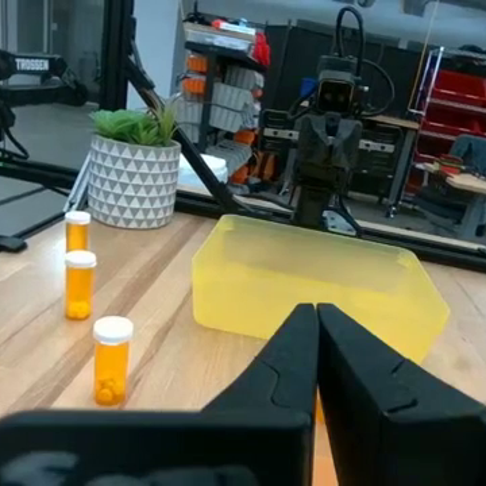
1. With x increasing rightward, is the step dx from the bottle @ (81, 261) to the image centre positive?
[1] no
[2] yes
2
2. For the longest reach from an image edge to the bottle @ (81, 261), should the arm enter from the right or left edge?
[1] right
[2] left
1
